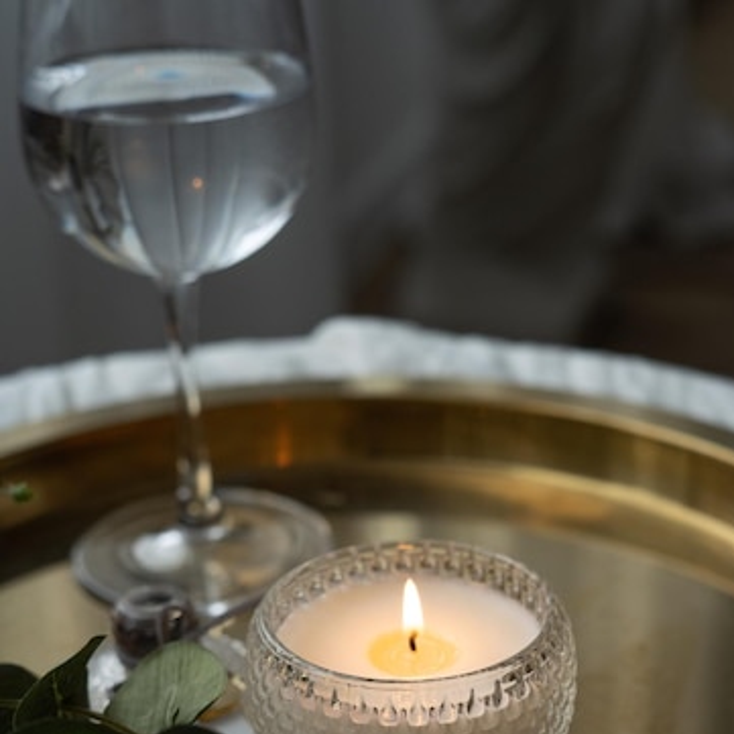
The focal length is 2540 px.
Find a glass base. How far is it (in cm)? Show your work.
Pixel: (200, 549)
Opposite edges: (72, 562), (330, 537)
Apparent size = √((330 − 72)² + (562 − 537)²) = 259 px
True size ≈ 8.5 cm
Depth = focal length × true size / apparent size = 2540 × 8.5 / 259 = 83.4 cm
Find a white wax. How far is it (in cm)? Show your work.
Pixel: (381, 615)
Opposite edges: (279, 629), (537, 621)
Apparent size = √((537 − 279)² + (629 − 621)²) = 258 px
True size ≈ 6.7 cm
Depth = focal length × true size / apparent size = 2540 × 6.7 / 258 = 66.0 cm
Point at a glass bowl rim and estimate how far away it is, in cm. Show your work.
Pixel: (413, 682)
Opposite edges: (251, 625), (568, 617)
Apparent size = √((568 − 251)² + (625 − 617)²) = 317 px
True size ≈ 7.9 cm
Depth = focal length × true size / apparent size = 2540 × 7.9 / 317 = 63.3 cm
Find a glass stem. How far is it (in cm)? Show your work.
Pixel: (190, 413)
Opposite edges: (177, 283), (200, 525)
Apparent size = √((200 − 177)² + (525 − 283)²) = 243 px
True size ≈ 7.9 cm
Depth = focal length × true size / apparent size = 2540 × 7.9 / 243 = 82.6 cm
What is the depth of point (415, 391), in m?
0.885
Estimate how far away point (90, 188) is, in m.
0.765
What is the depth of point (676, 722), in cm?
71.0
